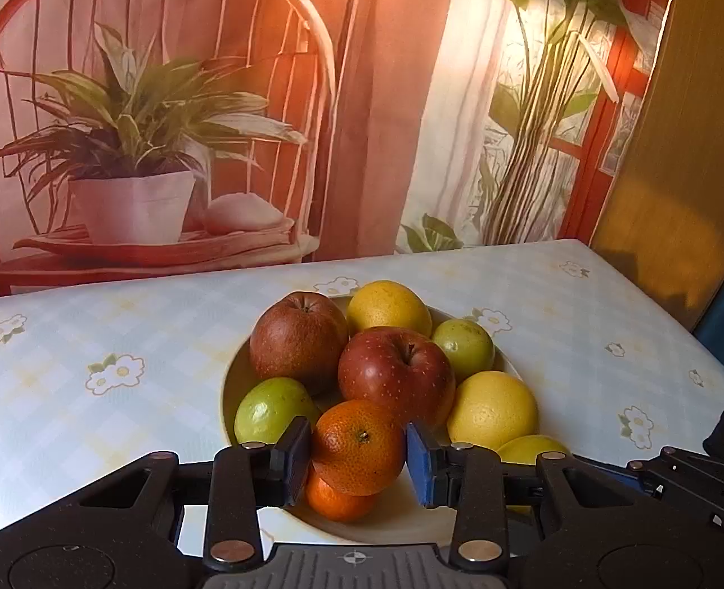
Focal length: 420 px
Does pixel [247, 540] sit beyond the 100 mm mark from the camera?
no
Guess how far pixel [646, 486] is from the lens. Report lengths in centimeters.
Pixel [646, 486] sits about 14.6 cm away.
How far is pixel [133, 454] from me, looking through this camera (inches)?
Close to 8.3 in.
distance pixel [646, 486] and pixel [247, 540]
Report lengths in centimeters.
It's about 18.0 cm.
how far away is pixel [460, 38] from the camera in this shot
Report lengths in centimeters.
Pixel [460, 38] sits about 40.6 cm away.
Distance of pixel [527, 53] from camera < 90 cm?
yes
